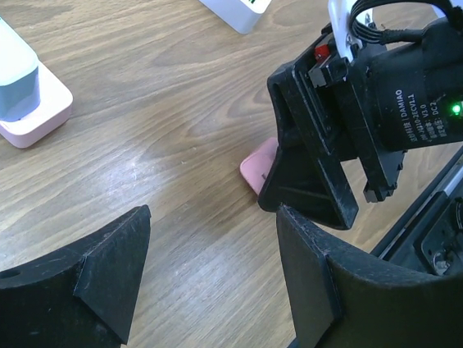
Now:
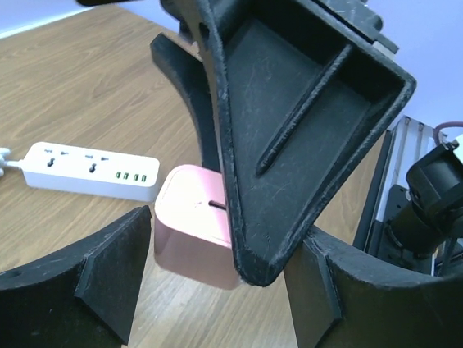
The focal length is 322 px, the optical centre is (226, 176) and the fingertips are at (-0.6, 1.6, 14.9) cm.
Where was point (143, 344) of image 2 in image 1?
[181, 181]
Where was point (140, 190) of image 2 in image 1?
[244, 11]
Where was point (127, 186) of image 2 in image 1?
out of view
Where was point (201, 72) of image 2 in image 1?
out of view
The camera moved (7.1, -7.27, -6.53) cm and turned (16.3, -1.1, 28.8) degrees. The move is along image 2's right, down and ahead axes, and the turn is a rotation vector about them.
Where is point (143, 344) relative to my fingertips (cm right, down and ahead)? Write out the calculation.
Same point in image 1: (181, 181)
Lens distortion: small
Corrected for the turn = (181, 181) rotated by (-16.3, 1.1, -28.8) degrees = (217, 293)
Parallax in x = 217 − 143 = 74 px
Pixels from centre = 217 − 226 = -9 px
Depth = (focal length × move right − pixels from centre × move ahead) ÷ parallax = (322 × 7.1 − (-9) × (-6.53)) ÷ 74 = (2286.2 − 58.77) ÷ 74 = 2227.43 ÷ 74 = 30.1 cm
Right of the camera = (x − centre x) × depth ÷ focal length = (143 − 226) × 30.1 ÷ 322 = -7.8 cm
Down from the camera = (y − centre y) × depth ÷ focal length = (344 − 176) × 30.1 ÷ 322 = 15.7 cm
From the fingertips = (right, down, depth) − fingertips = (-7.8, 15.7, 30.1) − (-0.6, 1.6, 14.9) = (-7.2, 14.1, 15.2) cm
Is that point where the fingertips would close? no
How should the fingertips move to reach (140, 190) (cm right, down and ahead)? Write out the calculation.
Same point in image 1: (244, 11)
Lens distortion: small
Corrected for the turn = (244, 11) rotated by (-16.3, 1.1, -28.8) degrees = (195, 120)
Parallax in y = 120 − 190 = -70 px
Pixels from centre = 120 − 176 = -56 px
Depth = (focal length × move down − pixels from centre × move ahead) ÷ parallax = (322 × (-7.27) − (-56) × (-6.53)) ÷ (-70) = (-2340.94 − 365.68) ÷ (-70) = -2706.62 ÷ (-70) = 38.7 cm
Right of the camera = (x − centre x) × depth ÷ focal length = (140 − 226) × 38.7 ÷ 322 = -10.3 cm
Down from the camera = (y − centre y) × depth ÷ focal length = (190 − 176) × 38.7 ÷ 322 = 1.7 cm
From the fingertips = (right, down, depth) − fingertips = (-10.3, 1.7, 38.7) − (-0.6, 1.6, 14.9) = (-9.7, 0.1, 23.8) cm
Is that point where the fingertips would close? no
